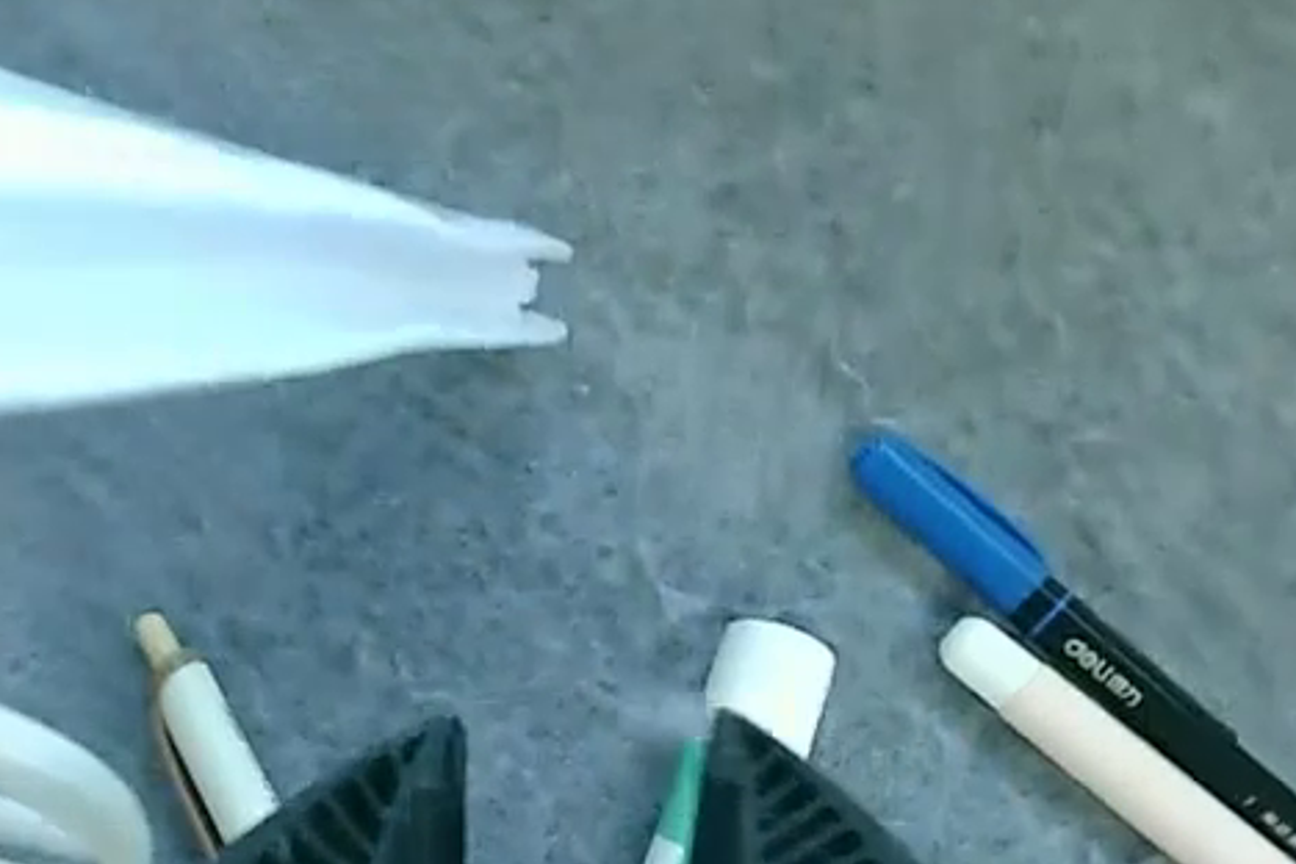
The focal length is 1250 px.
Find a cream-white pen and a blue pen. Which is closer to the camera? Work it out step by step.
Cream-white pen: at (225, 790), depth ≈ 20.7 cm
Blue pen: at (937, 508), depth ≈ 22.9 cm
Comparison: 20.7 < 22.9
Closer: cream-white pen
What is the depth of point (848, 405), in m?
0.25
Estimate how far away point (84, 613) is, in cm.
22.9
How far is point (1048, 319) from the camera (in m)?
0.26
